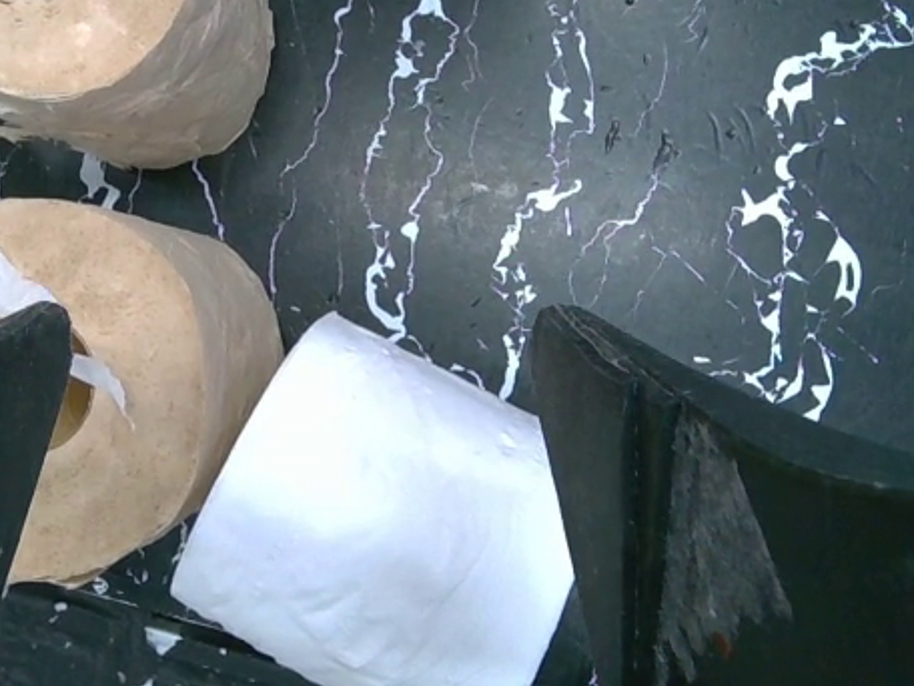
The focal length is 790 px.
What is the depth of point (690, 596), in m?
0.085
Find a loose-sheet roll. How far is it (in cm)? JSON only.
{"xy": [377, 544], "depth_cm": 21.5}
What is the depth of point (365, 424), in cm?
22.8
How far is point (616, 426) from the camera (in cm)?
10.6
